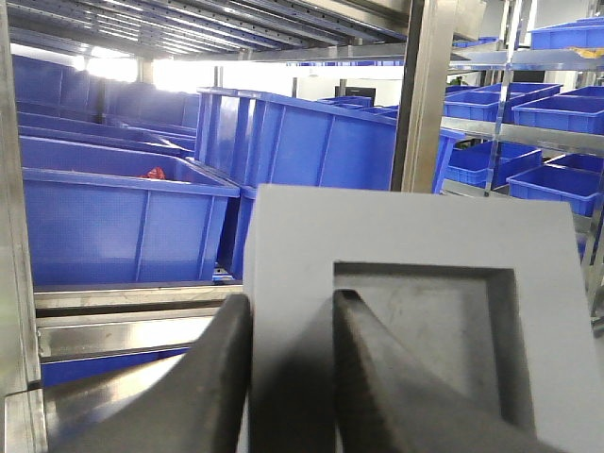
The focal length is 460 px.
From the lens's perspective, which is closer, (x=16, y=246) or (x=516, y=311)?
(x=516, y=311)

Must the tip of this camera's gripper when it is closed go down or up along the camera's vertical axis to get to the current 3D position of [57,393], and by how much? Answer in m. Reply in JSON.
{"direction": "down", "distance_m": 0.190}

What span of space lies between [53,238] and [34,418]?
0.232m

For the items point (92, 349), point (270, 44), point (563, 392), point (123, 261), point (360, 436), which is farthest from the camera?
point (270, 44)

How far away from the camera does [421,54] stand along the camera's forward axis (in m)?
0.748

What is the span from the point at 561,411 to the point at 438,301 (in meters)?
0.036

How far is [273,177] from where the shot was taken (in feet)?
2.612

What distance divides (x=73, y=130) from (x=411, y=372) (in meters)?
1.259

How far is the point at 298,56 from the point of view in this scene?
1258 millimetres

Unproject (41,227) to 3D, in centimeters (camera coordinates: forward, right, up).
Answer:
(63.2, -33.5, -2.8)

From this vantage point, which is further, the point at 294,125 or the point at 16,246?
the point at 294,125

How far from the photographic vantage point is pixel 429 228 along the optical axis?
12.2 centimetres

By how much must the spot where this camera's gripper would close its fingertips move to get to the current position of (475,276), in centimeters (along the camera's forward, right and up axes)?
(1.0, 5.0, 1.1)

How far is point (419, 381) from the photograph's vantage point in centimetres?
7.8

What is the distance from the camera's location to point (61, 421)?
51.5 centimetres

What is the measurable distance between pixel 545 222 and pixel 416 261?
0.129 ft

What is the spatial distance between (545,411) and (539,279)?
0.032 m

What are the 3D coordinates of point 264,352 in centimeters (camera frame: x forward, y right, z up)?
(10.6, -0.6, -3.3)

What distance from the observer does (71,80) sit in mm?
1549

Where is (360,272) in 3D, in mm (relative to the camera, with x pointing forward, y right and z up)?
(122, 18, -17)

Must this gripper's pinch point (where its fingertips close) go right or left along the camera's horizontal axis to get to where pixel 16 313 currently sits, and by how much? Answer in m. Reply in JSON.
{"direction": "left", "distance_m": 0.323}

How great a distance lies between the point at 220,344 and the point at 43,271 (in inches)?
25.74

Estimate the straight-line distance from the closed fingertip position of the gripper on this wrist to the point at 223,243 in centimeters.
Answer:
73.3

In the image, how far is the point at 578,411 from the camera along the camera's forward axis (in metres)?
0.110

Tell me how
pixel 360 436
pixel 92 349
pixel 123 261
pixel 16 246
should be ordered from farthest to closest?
pixel 123 261, pixel 92 349, pixel 16 246, pixel 360 436

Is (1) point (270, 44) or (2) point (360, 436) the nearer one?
(2) point (360, 436)

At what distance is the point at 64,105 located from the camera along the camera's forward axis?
4.908 feet
